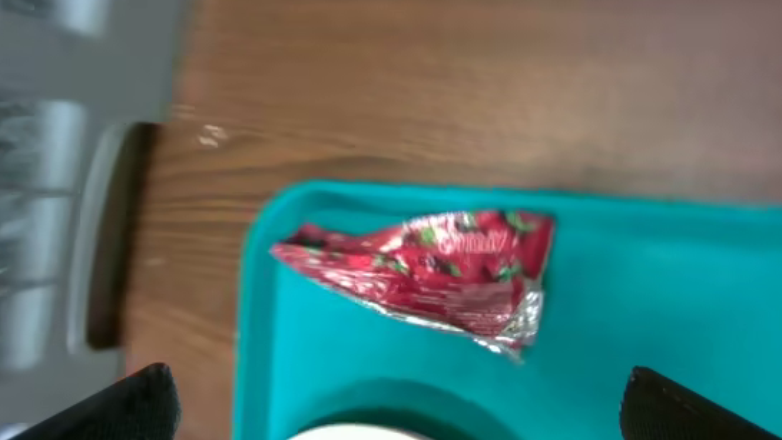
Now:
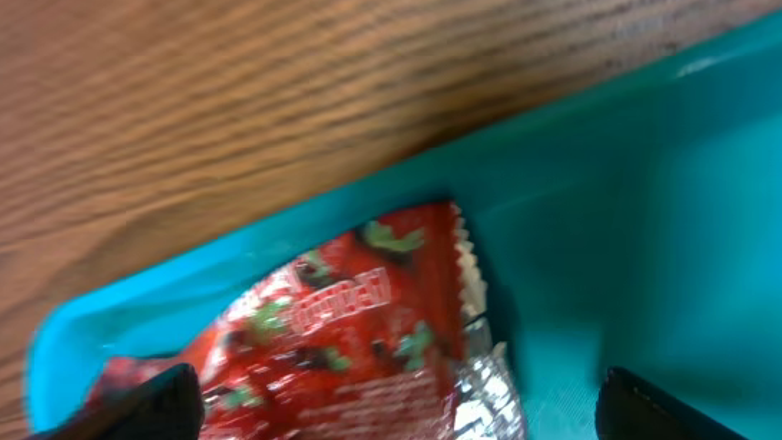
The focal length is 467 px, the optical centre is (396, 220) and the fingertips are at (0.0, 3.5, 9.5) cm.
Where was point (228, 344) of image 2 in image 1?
[404, 238]
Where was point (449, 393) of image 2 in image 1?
[516, 299]
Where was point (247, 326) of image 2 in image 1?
[417, 233]
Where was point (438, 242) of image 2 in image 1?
[542, 233]
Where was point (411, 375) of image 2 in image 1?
[500, 284]
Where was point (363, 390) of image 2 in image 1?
[463, 288]
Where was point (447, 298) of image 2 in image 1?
[534, 257]
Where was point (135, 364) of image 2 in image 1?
[323, 231]
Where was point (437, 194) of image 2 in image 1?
[548, 212]
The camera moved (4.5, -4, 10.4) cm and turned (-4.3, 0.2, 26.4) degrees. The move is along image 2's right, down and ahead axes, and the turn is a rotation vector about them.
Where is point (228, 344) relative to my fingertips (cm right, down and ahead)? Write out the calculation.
In image 1: (404, 238)
Lens distortion: small
With the camera's turn undone = (404, 238) rotated by (4.3, -0.2, -26.4) degrees = (402, 199)
Parallax in x = 402 - 228 = 174 px
Pixels from centre = 402 - 396 = 6 px
Depth = (focal length · move right - pixels from centre · move ahead) / parallax = (467 · 4.5 - 6 · 10.4) / 174 = (2101.5 - 62.4) / 174 = 2039.1 / 174 = 11.7 cm
Right of the camera = (x - centre x) · depth / focal length = (228 - 396) · 11.7 / 467 = -4.2 cm
Down from the camera = (y - centre y) · depth / focal length = (344 - 220) · 11.7 / 467 = 3.1 cm
From the fingertips = (right, down, depth) - fingertips = (-4.2, 3.1, 11.7) - (0.0, 3.5, 9.5) = (-4.2, -0.4, 2.2) cm
Between the fingers? no
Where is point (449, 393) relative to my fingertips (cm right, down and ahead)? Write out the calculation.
In image 1: (516, 299)
Lens distortion: small
With the camera's turn undone = (516, 299) rotated by (4.3, -0.2, -26.4) degrees = (528, 204)
Parallax in y = 204 - 393 = -189 px
Pixels from centre = 204 - 220 = -16 px
Depth = (focal length · move down - pixels from centre · move ahead) / parallax = (467 · (-4) - (-16) · 10.4) / (-189) = (-1868 - (-166.4)) / (-189) = -1701.6 / (-189) = 9.0 cm
Right of the camera = (x - centre x) · depth / focal length = (449 - 396) · 9.0 / 467 = 1.0 cm
Down from the camera = (y - centre y) · depth / focal length = (393 - 220) · 9.0 / 467 = 3.3 cm
From the fingertips = (right, down, depth) - fingertips = (1.0, 3.3, 9.0) - (0.0, 3.5, 9.5) = (1.0, -0.2, -0.5) cm
Between the fingers? yes
